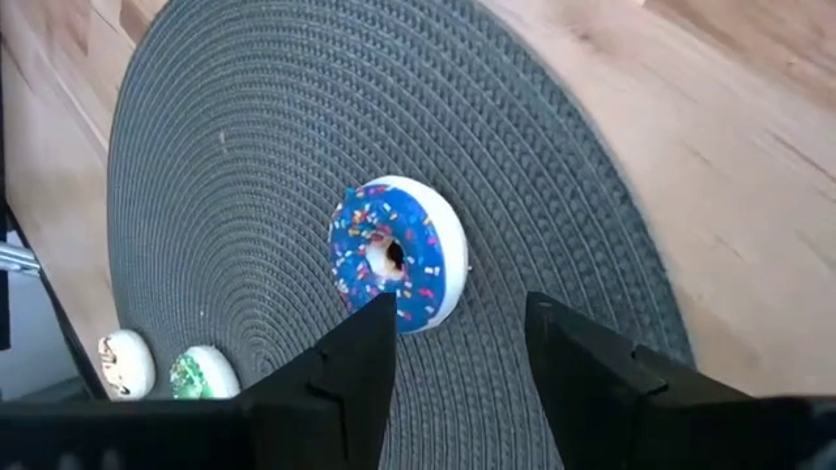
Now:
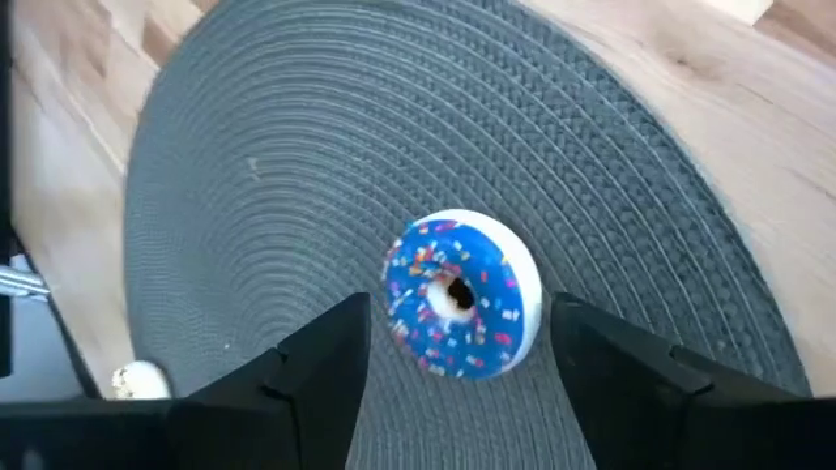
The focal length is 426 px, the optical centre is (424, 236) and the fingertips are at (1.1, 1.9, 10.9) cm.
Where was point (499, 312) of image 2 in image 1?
[422, 267]
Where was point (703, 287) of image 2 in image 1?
[602, 246]
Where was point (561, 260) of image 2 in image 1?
[486, 223]
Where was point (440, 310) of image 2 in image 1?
[378, 269]
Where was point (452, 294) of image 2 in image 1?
[391, 256]
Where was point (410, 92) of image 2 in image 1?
[357, 67]
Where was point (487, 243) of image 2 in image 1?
[413, 204]
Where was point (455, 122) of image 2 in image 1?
[395, 95]
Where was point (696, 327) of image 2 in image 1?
[597, 282]
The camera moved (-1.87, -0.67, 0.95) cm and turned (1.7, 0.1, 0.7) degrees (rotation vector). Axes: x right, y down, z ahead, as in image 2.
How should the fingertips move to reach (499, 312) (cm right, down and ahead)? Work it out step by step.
Same point in image 1: (422, 267)
Lens distortion: small
Corrected for the turn = (422, 267) rotated by (-1.7, -0.1, -0.7) degrees = (422, 280)
Shift in x = 422 - 499 = -77 px
Pixels from centre = 422 - 424 = -2 px
Depth = (focal length · move right - pixels from centre · move ahead) / shift = (426 · (-1.87) - (-2) · 0.95) / (-77) = (-796.62 - (-1.9)) / (-77) = -794.72 / (-77) = 10.3 cm
Right of the camera = (x - centre x) · depth / focal length = (499 - 424) · 10.3 / 426 = 1.8 cm
Down from the camera = (y - centre y) · depth / focal length = (312 - 236) · 10.3 / 426 = 1.8 cm
From the fingertips = (right, down, depth) - fingertips = (1.8, 1.8, 10.3) - (1.1, 1.9, 10.9) = (0.7, -0.1, -0.6) cm
Is that point where the fingertips would close? yes
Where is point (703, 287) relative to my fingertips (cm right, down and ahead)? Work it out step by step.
Same point in image 1: (602, 246)
Lens distortion: small
Corrected for the turn = (602, 246) rotated by (-1.7, -0.1, -0.7) degrees = (602, 256)
Shift in x = 602 - 703 = -101 px
Pixels from centre = 602 - 424 = 178 px
Depth = (focal length · move right - pixels from centre · move ahead) / shift = (426 · (-1.87) - 178 · 0.95) / (-101) = (-796.62 - 169.1) / (-101) = -965.72 / (-101) = 9.6 cm
Right of the camera = (x - centre x) · depth / focal length = (703 - 424) · 9.6 / 426 = 6.3 cm
Down from the camera = (y - centre y) · depth / focal length = (287 - 236) · 9.6 / 426 = 1.1 cm
From the fingertips = (right, down, depth) - fingertips = (6.3, 1.1, 9.6) - (1.1, 1.9, 10.9) = (5.2, -0.8, -1.3) cm
Is that point where the fingertips would close? no
